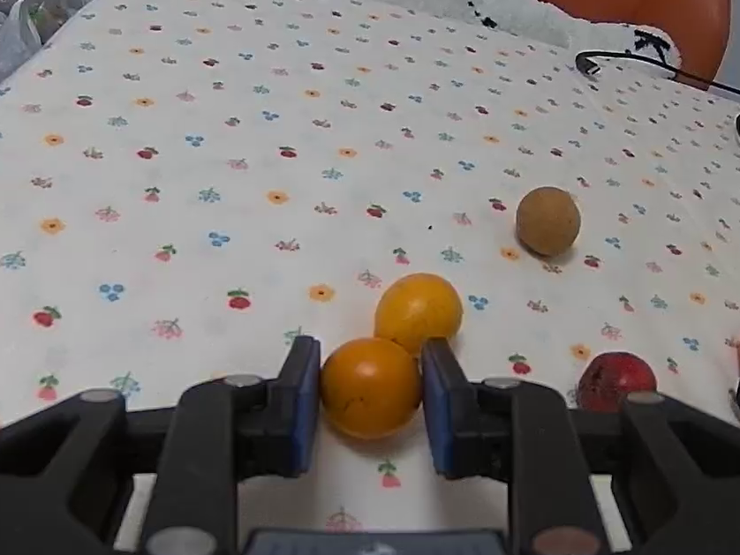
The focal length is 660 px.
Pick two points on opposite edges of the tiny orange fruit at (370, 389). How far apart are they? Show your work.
Real size ≈ 2.6 cm
Opposite edges: (370, 338), (370, 438)
Apparent size = 438 - 338 = 100 px
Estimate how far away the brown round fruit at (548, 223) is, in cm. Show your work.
Real size ≈ 2.6 cm
Opposite edges: (548, 187), (548, 256)
Apparent size = 256 - 187 = 69 px
Depth = focal length · real size / apparent size = 660 · 2.6 / 69 = 24.9 cm
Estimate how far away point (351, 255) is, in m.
0.222
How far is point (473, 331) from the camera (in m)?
0.207
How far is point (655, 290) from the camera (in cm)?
25.1
